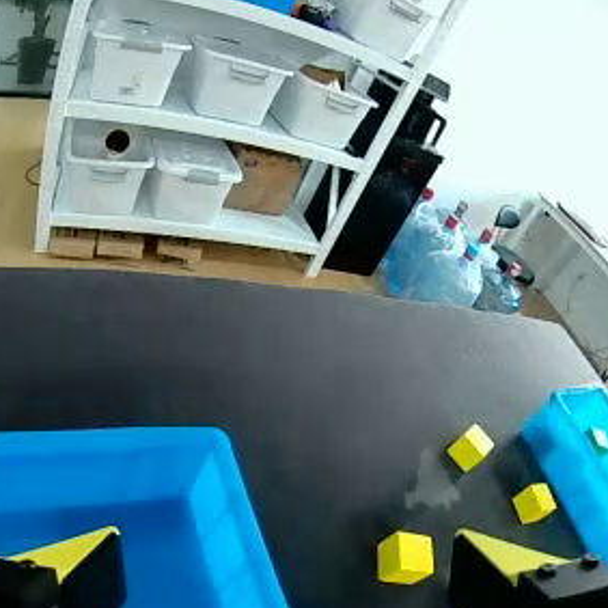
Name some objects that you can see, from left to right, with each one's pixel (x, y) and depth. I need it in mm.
- cardboard box: [63, 242]; 1401 mm
- clear plastic storage box: [93, 180]; 1287 mm
- cardboard box: [111, 244]; 1478 mm
- clear plastic storage box: [134, 61]; 1030 mm
- clear plastic storage box: [192, 177]; 1395 mm
- clear plastic storage box: [231, 80]; 1184 mm
- cardboard box: [270, 182]; 1659 mm
- clear plastic storage box: [309, 108]; 1341 mm
- yellow cube: [402, 557]; 292 mm
- large plastic water bottle: [419, 231]; 1881 mm
- yellow cube: [473, 445]; 404 mm
- yellow cube: [537, 501]; 386 mm

